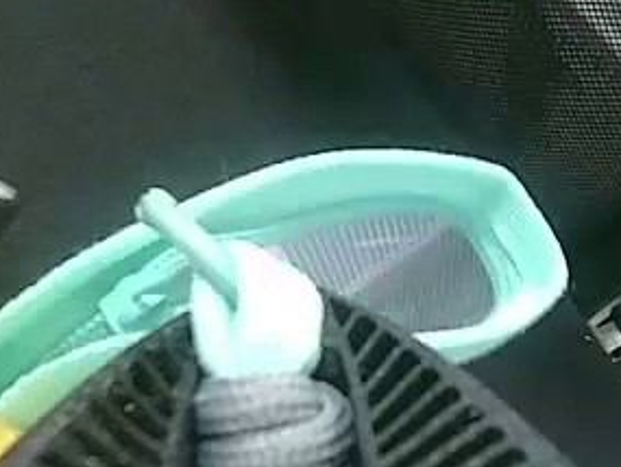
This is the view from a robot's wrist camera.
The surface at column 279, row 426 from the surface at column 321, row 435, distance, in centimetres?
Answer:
About 0.5cm.
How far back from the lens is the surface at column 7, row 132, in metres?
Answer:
I'd say 0.428m.
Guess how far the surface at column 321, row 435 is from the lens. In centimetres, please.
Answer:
About 11.2cm from the camera.
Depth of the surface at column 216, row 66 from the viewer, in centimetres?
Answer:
Looks like 51.8cm.
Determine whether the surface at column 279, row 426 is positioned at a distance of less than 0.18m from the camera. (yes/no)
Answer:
yes
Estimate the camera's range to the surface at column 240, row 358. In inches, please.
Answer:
Approximately 4.6in.
